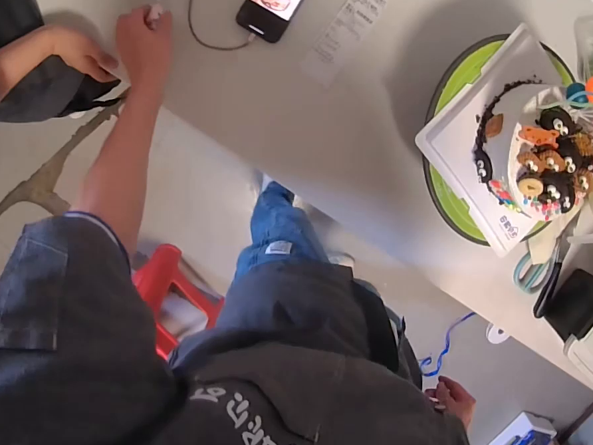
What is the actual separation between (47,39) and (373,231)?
590 mm

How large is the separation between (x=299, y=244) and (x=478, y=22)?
468 mm

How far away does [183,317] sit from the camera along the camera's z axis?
1.49 metres

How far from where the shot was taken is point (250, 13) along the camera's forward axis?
0.53 meters

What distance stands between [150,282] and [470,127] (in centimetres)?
108.5

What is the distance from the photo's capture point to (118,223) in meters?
0.38

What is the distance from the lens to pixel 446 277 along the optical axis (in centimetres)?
71.2

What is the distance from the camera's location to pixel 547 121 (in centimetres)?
39.8

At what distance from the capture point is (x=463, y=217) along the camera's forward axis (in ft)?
1.75

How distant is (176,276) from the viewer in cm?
137.3

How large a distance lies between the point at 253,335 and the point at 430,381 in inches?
68.46

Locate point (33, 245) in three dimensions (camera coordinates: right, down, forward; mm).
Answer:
(-193, 25, 260)

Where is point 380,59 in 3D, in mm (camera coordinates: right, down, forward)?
(133, -240, 575)

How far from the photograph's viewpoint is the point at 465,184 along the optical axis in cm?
50.8

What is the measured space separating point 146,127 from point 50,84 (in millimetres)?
310

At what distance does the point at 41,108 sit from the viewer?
58.3 centimetres

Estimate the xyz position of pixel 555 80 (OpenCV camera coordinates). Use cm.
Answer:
(37.5, -17.5, 46.8)
